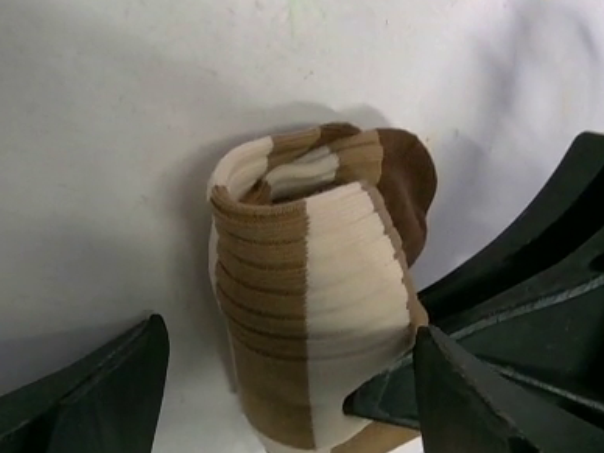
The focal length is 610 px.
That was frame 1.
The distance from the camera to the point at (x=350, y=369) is 0.152 m.
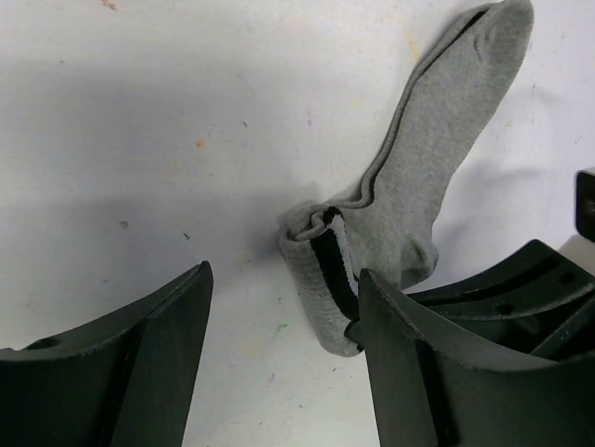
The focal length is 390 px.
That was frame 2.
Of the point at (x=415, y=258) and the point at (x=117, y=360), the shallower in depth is the point at (x=117, y=360).
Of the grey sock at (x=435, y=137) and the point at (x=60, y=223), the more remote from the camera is the grey sock at (x=435, y=137).
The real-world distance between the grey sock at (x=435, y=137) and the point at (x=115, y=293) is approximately 0.199 m.
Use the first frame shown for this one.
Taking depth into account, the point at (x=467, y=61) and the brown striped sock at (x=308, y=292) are 0.142 m apart.
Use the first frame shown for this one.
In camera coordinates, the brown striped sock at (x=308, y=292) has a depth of 0.139 m.
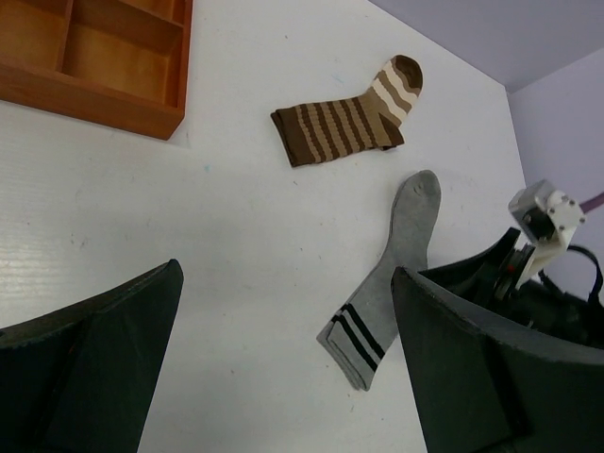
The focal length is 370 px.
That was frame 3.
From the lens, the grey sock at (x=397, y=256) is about 0.488 m away.
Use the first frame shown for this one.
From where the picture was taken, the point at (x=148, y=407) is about 0.131 m away.
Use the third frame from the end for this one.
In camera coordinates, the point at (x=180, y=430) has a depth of 0.167 m.
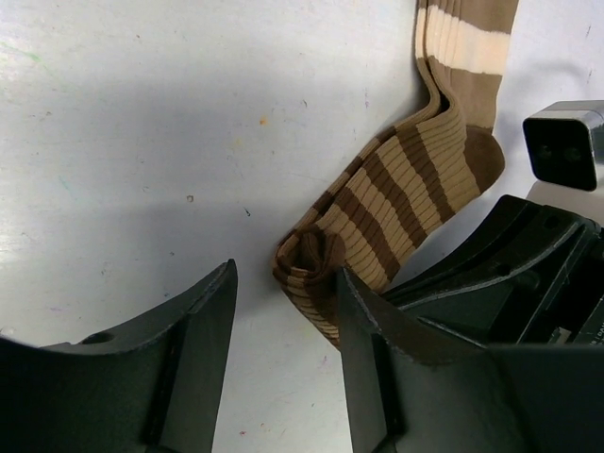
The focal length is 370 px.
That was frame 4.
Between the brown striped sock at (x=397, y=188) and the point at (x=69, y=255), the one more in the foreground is the point at (x=69, y=255).
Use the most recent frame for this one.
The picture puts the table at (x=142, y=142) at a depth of 0.129 m.
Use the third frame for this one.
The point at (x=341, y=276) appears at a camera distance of 0.427 m.
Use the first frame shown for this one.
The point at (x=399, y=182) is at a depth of 0.178 m.
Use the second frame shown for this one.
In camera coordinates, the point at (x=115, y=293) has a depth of 0.151 m.
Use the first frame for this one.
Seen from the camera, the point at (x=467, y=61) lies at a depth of 0.239 m.
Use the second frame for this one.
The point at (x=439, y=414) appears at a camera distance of 0.063 m.
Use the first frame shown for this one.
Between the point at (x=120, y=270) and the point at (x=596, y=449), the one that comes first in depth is the point at (x=596, y=449).
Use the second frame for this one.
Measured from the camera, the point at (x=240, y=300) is 0.190 m away.
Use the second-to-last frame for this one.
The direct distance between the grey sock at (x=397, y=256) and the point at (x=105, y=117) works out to 0.366 m.
